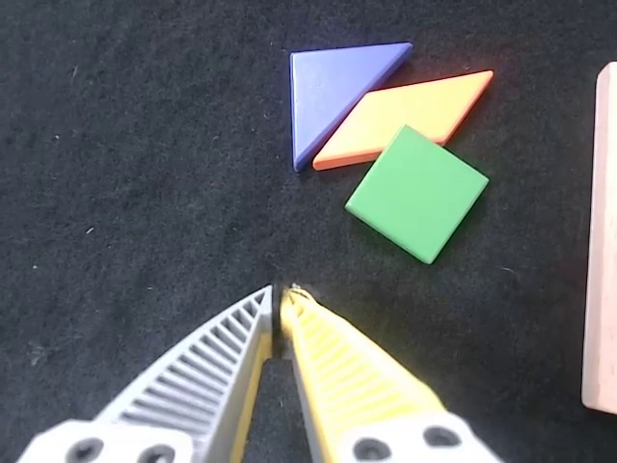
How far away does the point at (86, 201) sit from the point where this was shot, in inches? ~6.8 in
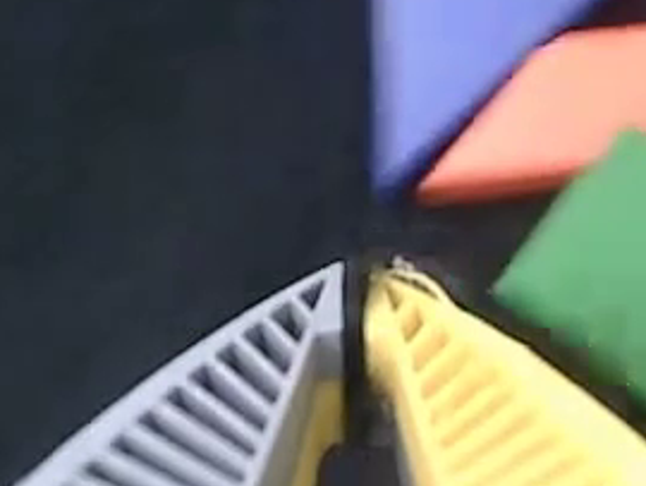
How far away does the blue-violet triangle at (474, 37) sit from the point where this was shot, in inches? ~6.9 in
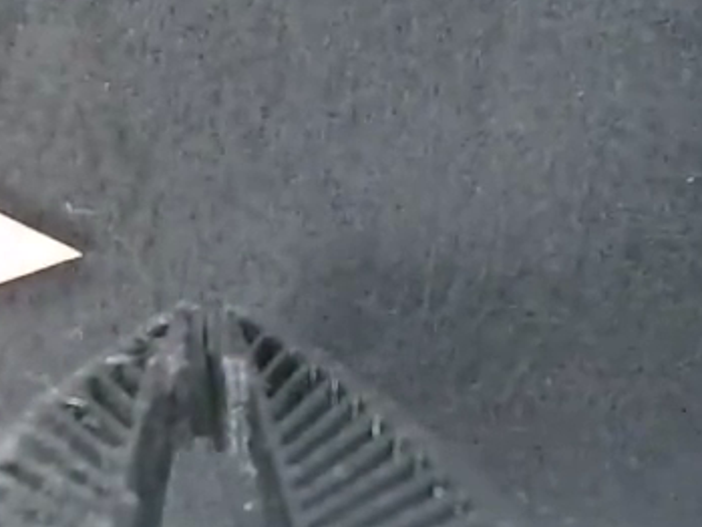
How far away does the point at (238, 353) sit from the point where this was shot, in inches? ~4.8 in
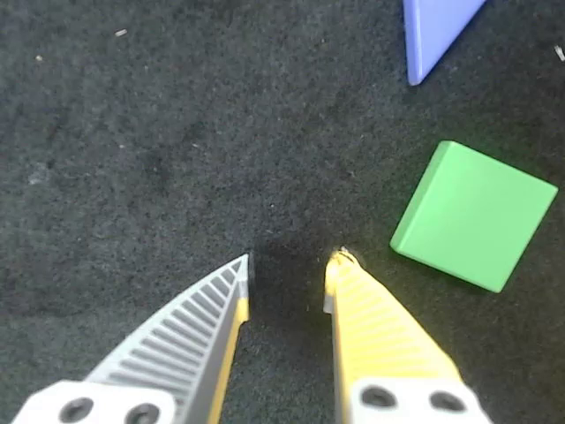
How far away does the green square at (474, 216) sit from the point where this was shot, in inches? ~5.0 in
